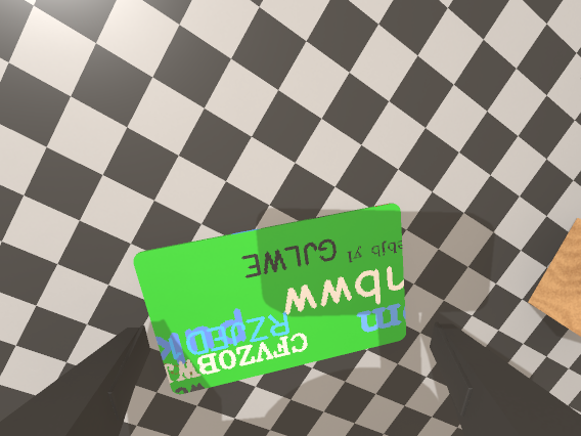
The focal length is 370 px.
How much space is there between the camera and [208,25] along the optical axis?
3.79 inches

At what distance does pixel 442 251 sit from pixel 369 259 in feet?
0.090

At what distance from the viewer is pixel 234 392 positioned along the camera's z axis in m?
0.133

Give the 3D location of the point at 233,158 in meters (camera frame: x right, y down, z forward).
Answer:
(-0.017, -0.018, 0.108)

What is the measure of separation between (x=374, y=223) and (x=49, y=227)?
0.321 feet

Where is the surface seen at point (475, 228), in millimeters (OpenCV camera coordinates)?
(65, 4, 130)

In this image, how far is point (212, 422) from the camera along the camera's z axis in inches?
5.31

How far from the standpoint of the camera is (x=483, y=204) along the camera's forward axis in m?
0.128

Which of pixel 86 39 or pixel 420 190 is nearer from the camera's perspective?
pixel 86 39

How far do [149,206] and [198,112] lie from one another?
0.031 m

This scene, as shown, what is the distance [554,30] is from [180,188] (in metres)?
0.125

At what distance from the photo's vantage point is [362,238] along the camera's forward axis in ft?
0.402

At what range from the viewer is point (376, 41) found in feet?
0.345

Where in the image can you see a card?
(275, 296)

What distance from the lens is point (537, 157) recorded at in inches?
4.97

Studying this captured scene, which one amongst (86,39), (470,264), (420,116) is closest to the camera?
(86,39)

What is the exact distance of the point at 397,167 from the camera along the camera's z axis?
11.8cm
